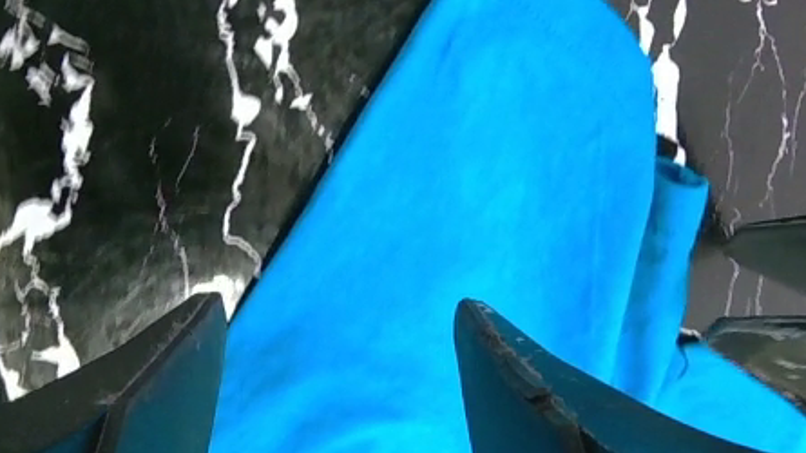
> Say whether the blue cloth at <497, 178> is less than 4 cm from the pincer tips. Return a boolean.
False
